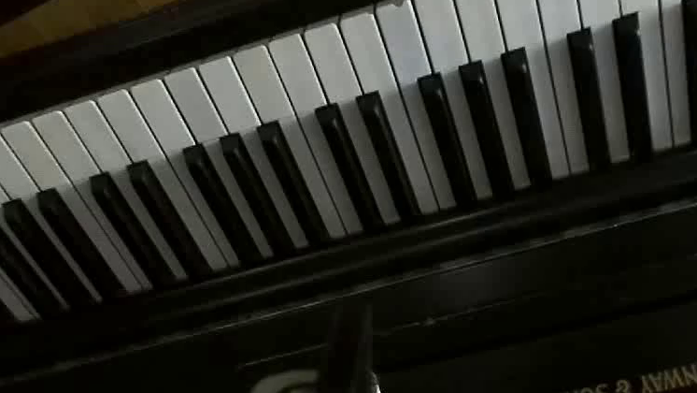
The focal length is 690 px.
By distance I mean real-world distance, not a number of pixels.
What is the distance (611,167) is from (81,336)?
40.7cm

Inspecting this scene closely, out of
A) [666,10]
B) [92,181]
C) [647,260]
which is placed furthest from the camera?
[92,181]

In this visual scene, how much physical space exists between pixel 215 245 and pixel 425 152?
0.170 metres

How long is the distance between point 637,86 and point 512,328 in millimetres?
179

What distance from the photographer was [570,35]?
1.374 ft

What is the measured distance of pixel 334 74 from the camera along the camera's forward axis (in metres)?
0.442

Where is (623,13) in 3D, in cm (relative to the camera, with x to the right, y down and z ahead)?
(16.7, -11.1, 41.0)

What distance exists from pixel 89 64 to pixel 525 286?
32.4 cm

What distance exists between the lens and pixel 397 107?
17.74 inches

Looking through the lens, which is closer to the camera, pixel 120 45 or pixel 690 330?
pixel 690 330

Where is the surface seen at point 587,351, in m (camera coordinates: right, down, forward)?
(0.158, 0.102, 0.434)

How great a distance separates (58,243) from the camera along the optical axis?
520mm

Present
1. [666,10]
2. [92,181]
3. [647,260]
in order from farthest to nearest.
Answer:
[92,181]
[647,260]
[666,10]

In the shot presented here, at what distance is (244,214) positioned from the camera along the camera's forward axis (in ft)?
1.633

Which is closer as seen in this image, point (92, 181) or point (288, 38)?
point (288, 38)

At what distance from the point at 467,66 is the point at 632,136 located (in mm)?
125

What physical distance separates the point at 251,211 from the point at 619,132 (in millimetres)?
259

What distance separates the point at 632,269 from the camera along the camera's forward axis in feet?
1.478

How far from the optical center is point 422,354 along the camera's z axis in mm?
470

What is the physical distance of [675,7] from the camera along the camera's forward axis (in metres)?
0.407

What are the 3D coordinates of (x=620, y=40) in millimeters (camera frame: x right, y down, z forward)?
(169, -96, 419)

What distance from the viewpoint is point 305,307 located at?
0.500 meters
